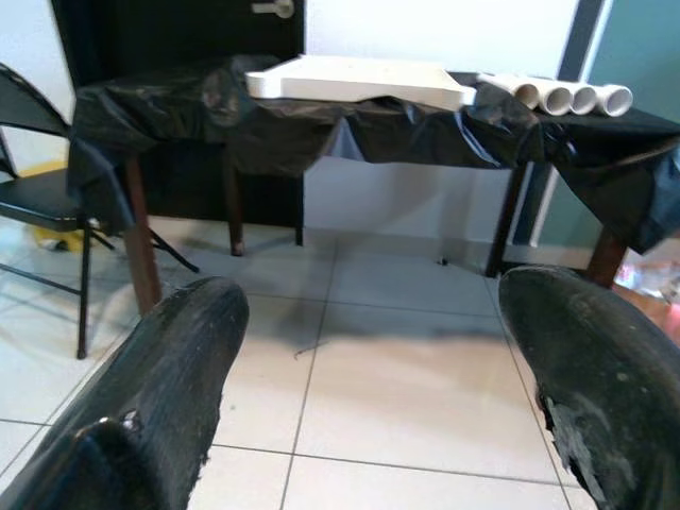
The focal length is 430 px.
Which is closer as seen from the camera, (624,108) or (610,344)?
(610,344)

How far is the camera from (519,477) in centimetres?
84.3

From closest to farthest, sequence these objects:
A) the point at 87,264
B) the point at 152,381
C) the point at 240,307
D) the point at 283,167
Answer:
1. the point at 152,381
2. the point at 240,307
3. the point at 283,167
4. the point at 87,264

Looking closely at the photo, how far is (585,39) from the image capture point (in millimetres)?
1237

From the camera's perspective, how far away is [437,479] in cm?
83.6

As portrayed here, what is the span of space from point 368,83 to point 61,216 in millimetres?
776

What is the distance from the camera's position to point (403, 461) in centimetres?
86.4

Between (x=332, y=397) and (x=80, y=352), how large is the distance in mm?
631

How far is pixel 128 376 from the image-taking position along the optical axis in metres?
0.061

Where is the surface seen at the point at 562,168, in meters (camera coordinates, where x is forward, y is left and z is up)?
(0.734, -0.377, 0.137)

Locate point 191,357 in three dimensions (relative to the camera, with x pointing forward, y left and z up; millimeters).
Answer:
(69, 25, -18)

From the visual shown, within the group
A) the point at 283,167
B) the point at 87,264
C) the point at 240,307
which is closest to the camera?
the point at 240,307

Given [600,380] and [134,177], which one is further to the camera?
[134,177]

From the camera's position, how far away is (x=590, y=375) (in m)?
0.070

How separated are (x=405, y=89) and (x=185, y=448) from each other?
28.27 inches

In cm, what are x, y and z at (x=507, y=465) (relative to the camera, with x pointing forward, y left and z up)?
(86.6, -33.3, -44.4)

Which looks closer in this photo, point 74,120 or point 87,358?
point 74,120

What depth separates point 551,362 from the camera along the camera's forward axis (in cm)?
8.2

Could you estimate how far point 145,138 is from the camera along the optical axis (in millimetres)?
759

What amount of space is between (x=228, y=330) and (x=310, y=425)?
0.921 meters

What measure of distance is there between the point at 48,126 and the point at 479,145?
909mm

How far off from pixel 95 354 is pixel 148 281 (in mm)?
331

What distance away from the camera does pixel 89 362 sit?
1039 mm
